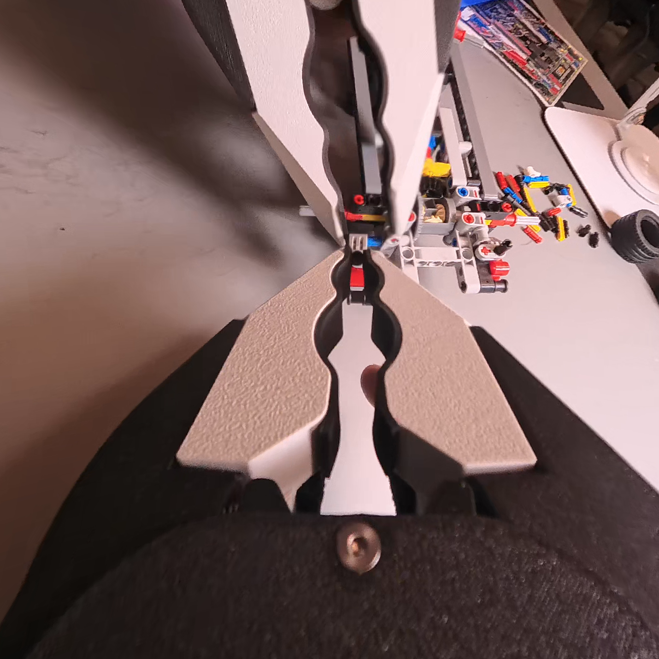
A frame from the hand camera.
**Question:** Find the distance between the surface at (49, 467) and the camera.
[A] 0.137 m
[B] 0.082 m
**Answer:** [A] 0.137 m

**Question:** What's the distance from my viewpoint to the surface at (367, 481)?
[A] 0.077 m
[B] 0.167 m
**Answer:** [B] 0.167 m

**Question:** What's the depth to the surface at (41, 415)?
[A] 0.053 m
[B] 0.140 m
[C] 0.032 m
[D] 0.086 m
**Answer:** [B] 0.140 m

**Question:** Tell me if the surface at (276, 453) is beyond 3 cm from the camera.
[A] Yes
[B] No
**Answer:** [A] Yes

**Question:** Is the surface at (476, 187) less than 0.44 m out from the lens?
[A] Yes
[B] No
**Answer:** [A] Yes

